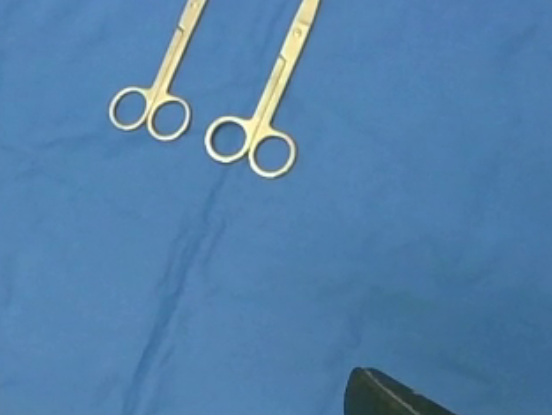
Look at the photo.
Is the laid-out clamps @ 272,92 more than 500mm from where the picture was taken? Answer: nope
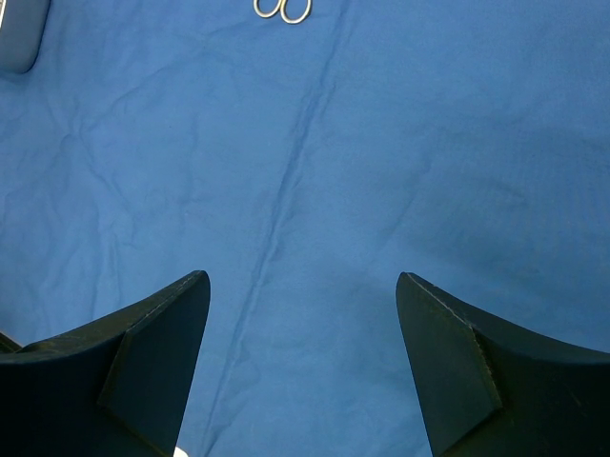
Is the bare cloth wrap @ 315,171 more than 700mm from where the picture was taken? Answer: nope
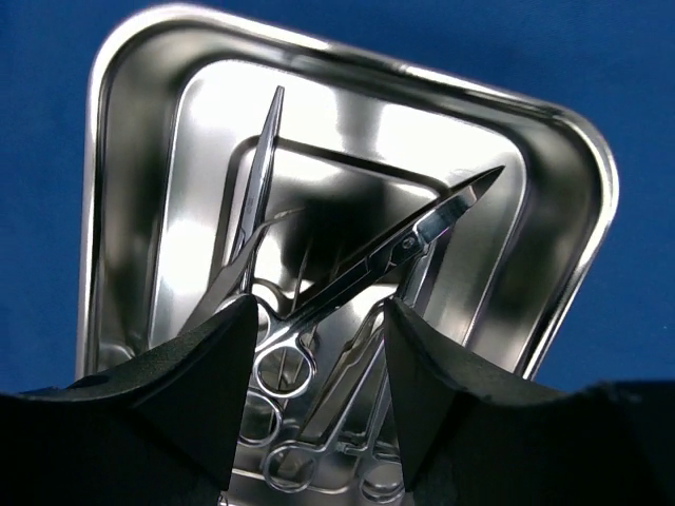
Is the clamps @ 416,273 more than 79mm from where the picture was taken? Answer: yep
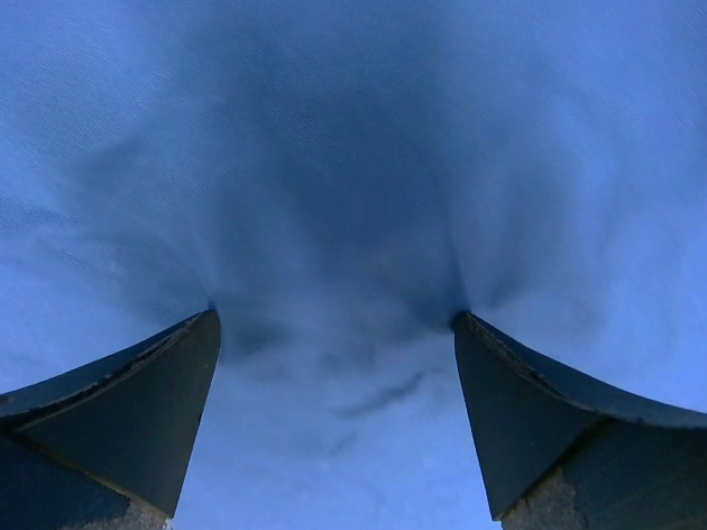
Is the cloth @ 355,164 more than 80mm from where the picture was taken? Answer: yep
